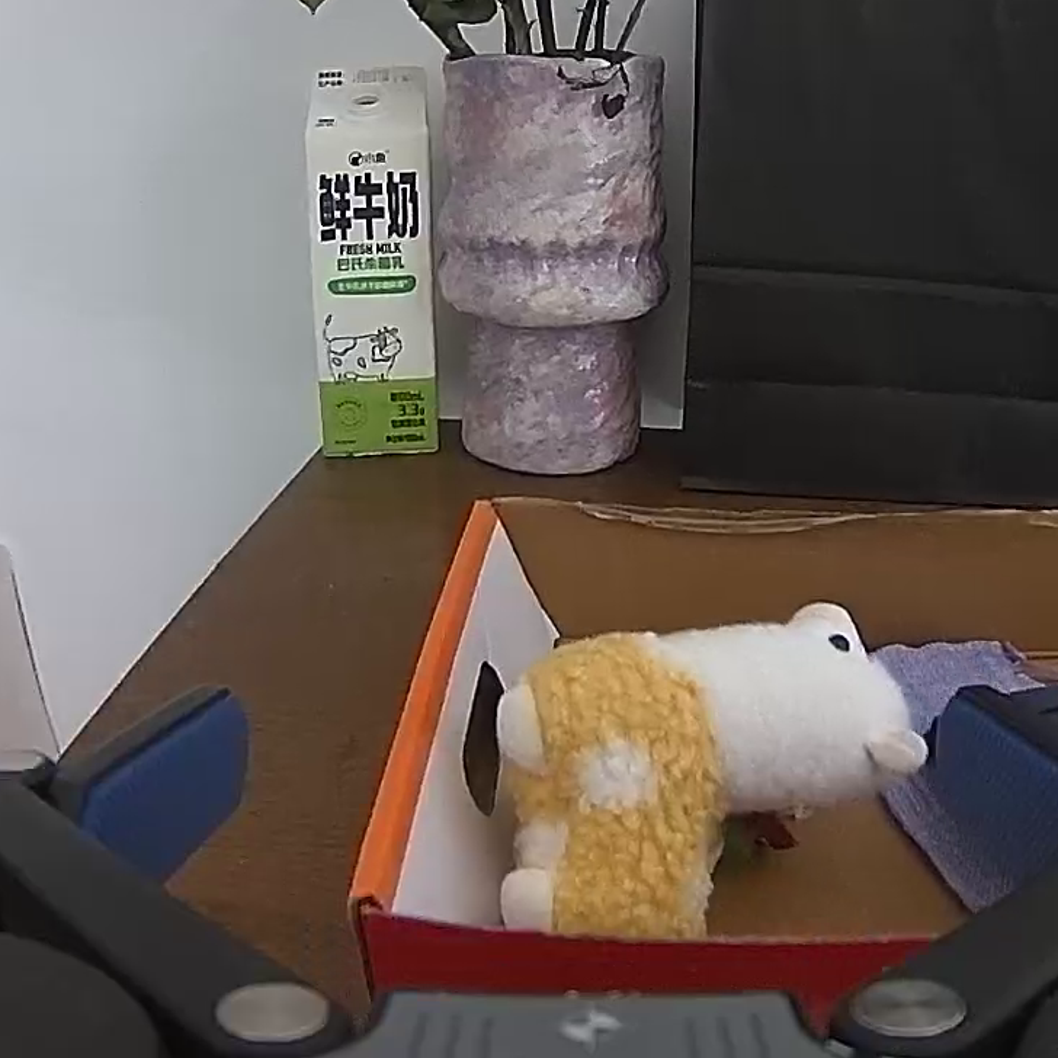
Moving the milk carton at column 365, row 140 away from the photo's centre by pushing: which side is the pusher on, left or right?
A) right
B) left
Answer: A) right
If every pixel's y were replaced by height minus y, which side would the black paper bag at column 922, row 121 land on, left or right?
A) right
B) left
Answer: A) right
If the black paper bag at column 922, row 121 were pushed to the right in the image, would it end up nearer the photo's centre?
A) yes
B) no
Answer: B) no
